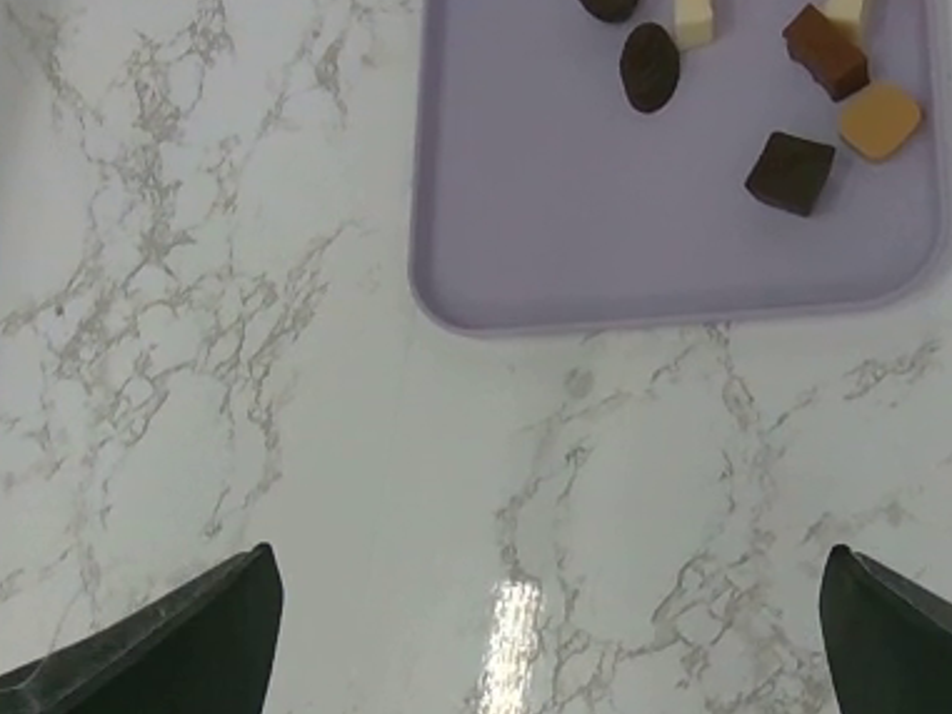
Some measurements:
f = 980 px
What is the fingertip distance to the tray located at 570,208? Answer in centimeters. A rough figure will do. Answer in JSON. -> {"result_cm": 30}
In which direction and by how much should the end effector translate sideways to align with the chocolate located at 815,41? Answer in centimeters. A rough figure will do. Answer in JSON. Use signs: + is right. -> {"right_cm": 11}
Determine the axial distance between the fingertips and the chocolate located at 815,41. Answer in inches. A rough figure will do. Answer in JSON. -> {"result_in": 11}
